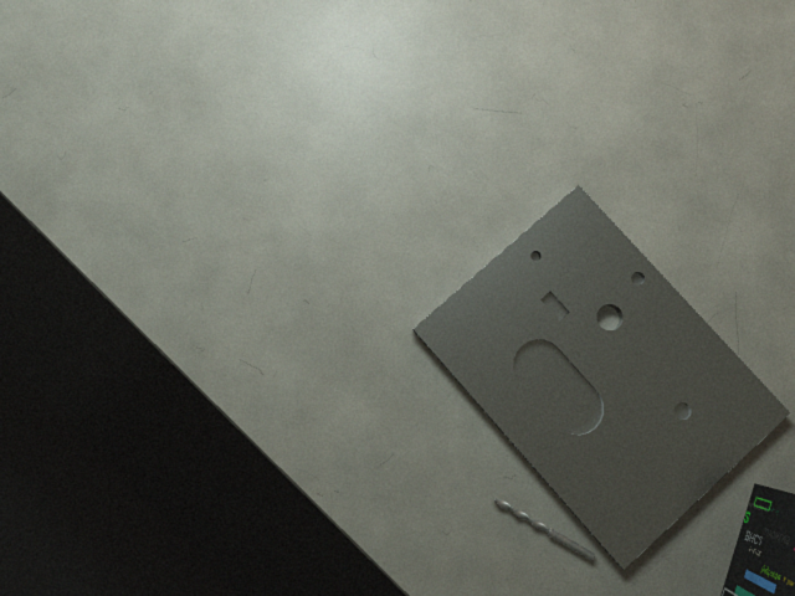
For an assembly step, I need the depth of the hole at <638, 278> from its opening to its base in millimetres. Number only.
6
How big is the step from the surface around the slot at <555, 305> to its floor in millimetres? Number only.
4
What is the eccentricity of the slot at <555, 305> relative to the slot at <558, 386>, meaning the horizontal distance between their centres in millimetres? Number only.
56
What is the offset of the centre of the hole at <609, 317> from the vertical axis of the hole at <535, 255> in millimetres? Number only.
67
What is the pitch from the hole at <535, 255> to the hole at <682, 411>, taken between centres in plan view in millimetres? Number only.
146
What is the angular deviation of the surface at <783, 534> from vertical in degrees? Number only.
0
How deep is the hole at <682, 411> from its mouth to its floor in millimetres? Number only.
4
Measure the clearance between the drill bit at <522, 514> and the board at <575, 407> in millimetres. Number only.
7
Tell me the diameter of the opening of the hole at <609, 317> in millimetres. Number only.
19
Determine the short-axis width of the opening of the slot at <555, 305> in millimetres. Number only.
9
